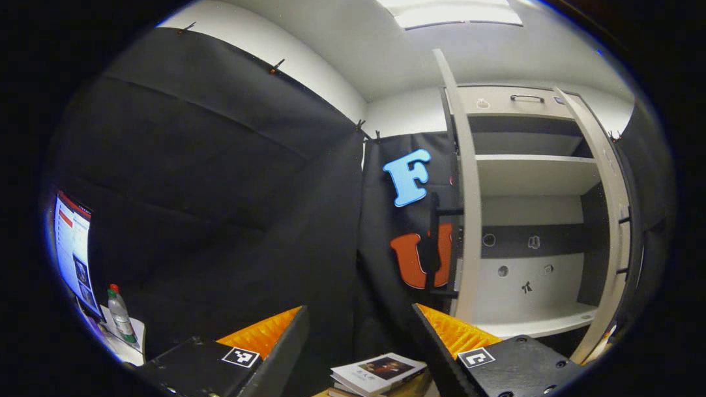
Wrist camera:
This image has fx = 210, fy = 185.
Of the spot at (x=237, y=295) and the spot at (x=295, y=178), the one sitting further away is the spot at (x=295, y=178).
From the look of it, the spot at (x=369, y=99) is 213 centimeters from the camera.
The direct distance between the spot at (x=227, y=165) and the spot at (x=369, y=99) works out to 200 centimeters.
